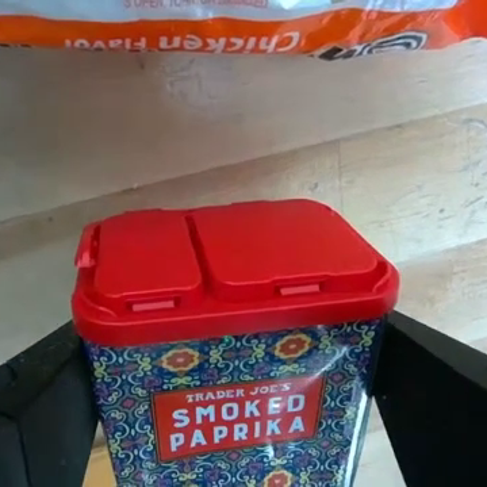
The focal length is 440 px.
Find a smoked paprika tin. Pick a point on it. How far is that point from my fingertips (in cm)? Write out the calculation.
Where the fingertips would meet: pixel (232, 324), depth: about 11.0 cm
Smoked paprika tin: pixel (232, 337), depth: about 8.1 cm
Forward = object depth - fingertip depth = 8.1 - 11.0 = -2.9 cm
Right of the fingertips: about -0.3 cm
Down from the fingertips: about -0.2 cm
Straight-line distance = sqrt(forward^2 + right^2 + down^2) = sqrt((-2.9)^2 + (-0.3)^2 + (-0.2)^2) = 2.9 cm
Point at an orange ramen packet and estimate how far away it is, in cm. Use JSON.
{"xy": [160, 20], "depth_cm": 7.5}
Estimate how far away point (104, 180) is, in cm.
11.8
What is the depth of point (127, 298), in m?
0.079
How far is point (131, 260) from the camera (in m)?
0.089
